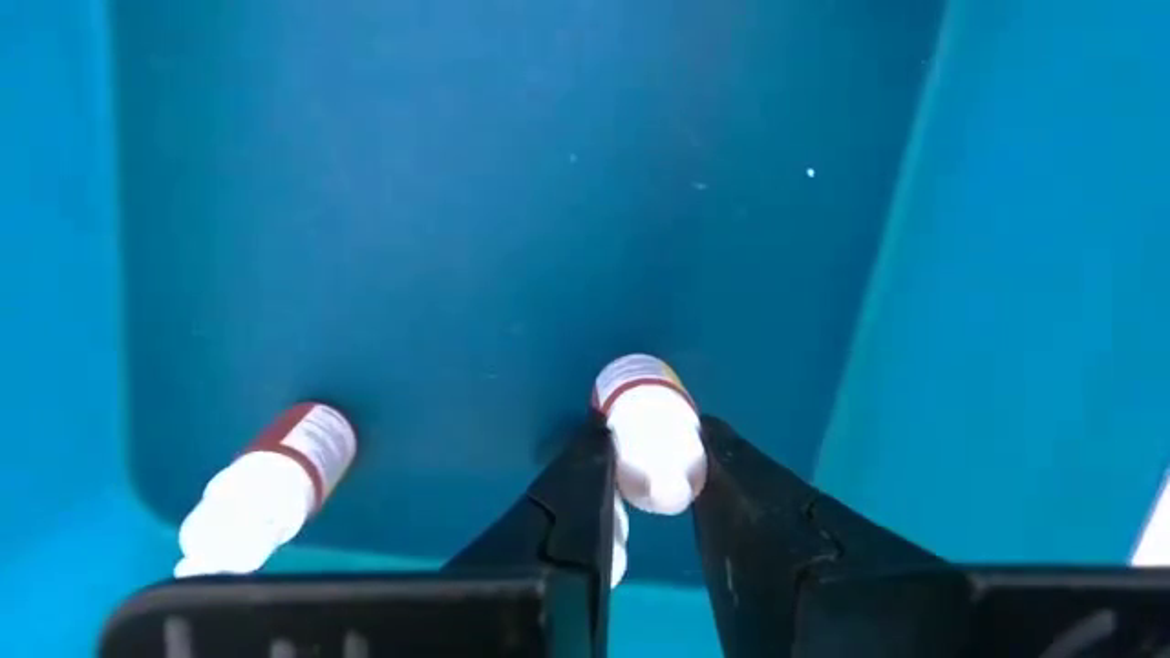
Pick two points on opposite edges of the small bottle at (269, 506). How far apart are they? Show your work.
Actual size ≈ 1.8 cm
Endpoints: (229, 466), (296, 533)
Apparent size = √((296 − 229)² + (533 − 466)²) = 95 px
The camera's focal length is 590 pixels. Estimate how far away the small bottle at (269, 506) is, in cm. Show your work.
Distance = focal length × actual size ÷ apparent size = 590 × 1.8 ÷ 95 = 11.2 cm
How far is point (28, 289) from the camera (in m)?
0.108
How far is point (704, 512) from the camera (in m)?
0.088
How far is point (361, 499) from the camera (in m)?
0.140
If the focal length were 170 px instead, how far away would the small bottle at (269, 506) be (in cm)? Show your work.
Distance = focal length × actual size ÷ apparent size = 170 × 1.8 ÷ 95 = 3.2 cm
